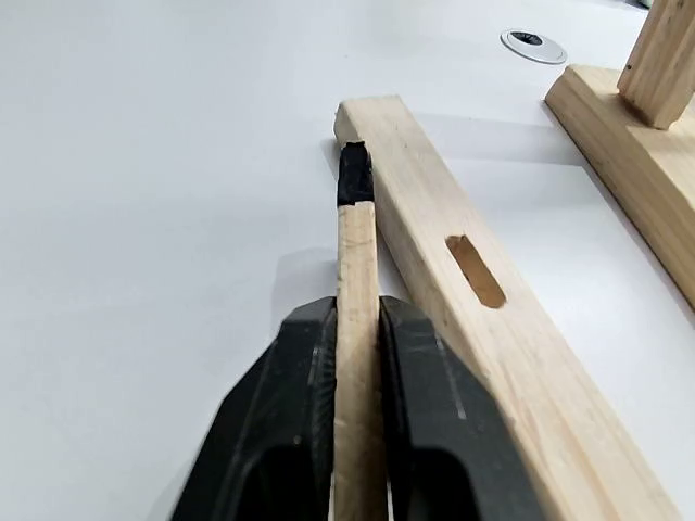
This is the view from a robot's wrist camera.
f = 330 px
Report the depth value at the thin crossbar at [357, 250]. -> It's about 9.6 cm away.
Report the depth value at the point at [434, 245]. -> It's about 12.0 cm away.
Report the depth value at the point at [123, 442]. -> It's about 9.0 cm away.
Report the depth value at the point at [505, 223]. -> It's about 15.8 cm away.
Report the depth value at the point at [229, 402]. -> It's about 5.8 cm away.
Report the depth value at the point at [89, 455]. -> It's about 8.7 cm away.
